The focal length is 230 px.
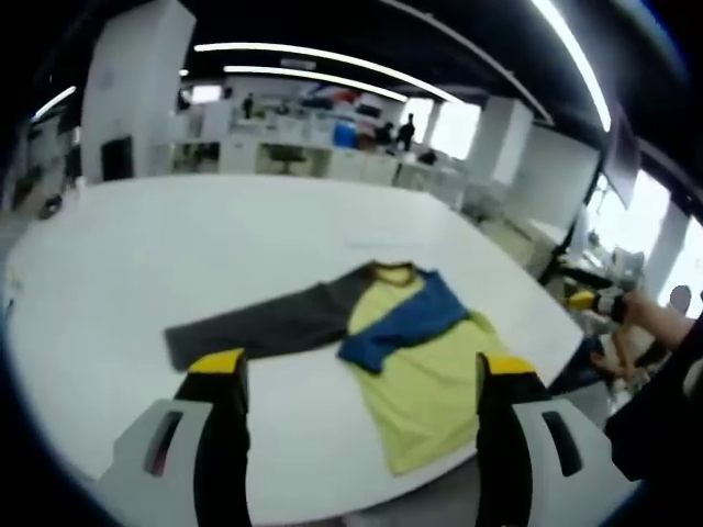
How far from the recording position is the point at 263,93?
5.05m

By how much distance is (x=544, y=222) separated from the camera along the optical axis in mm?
3671

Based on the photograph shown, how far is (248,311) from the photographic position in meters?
0.37

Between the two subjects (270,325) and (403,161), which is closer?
(270,325)

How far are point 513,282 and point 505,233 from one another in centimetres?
402.6

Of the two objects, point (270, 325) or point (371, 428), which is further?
point (270, 325)

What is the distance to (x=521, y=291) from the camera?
2.184ft

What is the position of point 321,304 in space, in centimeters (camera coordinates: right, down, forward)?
(-7.4, 9.1, 43.3)

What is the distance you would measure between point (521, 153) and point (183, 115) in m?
5.49

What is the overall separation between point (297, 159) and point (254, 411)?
10.943 ft

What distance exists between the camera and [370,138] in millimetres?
2415

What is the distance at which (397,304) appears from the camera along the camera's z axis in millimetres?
482

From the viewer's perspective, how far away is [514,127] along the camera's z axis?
3.19 meters

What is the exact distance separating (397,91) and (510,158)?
14.261ft

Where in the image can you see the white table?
(132, 286)

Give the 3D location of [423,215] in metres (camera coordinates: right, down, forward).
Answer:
(0.285, -0.184, 1.019)

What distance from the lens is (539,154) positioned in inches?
138.41

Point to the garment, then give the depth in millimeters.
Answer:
(374,340), 374 millimeters

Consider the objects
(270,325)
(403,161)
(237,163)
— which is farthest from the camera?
(403,161)
